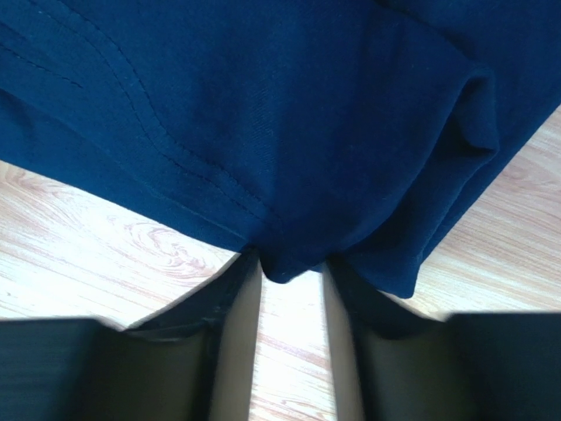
Given 0.49m, is the surface at (4, 317) nearer the camera than that? Yes or no?
Yes.

How far back from the lens is the surface at (248, 35) (metres)?
0.114m.

Depth comparison between the surface at (365, 34) and the surface at (454, 218): which is farther?
The surface at (454, 218).

Work out which of the surface at (123, 93) and the surface at (198, 313) is closer to the camera.
The surface at (198, 313).

i need the depth for the surface at (333, 305)
In metres, please.
0.095m.

How far is the surface at (4, 317) to the surface at (198, 313) (metres)?
0.234m.

If you stretched a string from the surface at (248, 35) straight to the surface at (123, 93), how long would it be (metres)?
0.049m.

